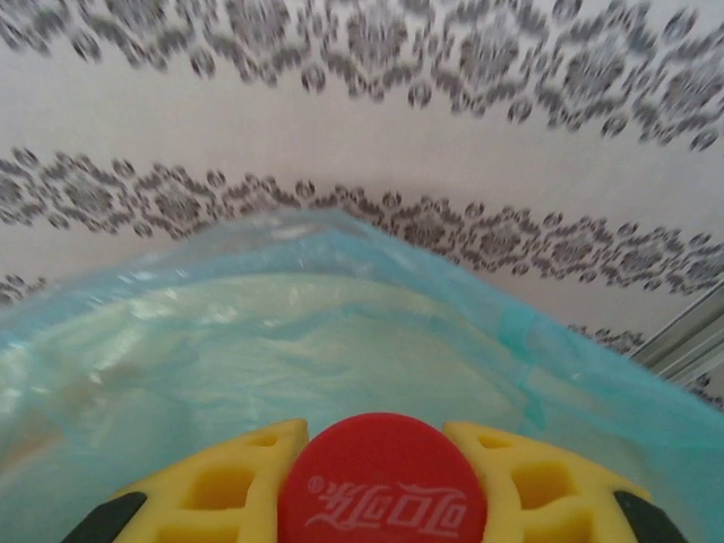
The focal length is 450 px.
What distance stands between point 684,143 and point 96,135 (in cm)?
36.1

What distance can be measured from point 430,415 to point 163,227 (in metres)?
0.24

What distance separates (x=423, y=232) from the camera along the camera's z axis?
331 millimetres

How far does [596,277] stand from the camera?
1.214 ft

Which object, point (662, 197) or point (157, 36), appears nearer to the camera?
point (157, 36)

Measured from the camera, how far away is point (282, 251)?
16.3 centimetres

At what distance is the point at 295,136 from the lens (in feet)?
0.89

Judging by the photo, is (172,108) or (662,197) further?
(662,197)

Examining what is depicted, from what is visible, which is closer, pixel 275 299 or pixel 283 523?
pixel 283 523

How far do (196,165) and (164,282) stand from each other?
0.523 ft

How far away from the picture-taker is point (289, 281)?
6.38 inches

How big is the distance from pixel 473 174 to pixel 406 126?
58mm

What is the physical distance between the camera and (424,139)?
0.27 metres

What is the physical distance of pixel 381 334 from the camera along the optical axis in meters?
0.17

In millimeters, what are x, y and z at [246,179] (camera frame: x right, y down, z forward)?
(-77, -64, 294)

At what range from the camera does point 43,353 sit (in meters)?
0.13

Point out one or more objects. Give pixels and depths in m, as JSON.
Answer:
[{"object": "red-capped plastic bottle", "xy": [382, 481], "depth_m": 0.065}]

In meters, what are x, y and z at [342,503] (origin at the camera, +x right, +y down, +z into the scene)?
(-0.003, 0.032, 0.063)
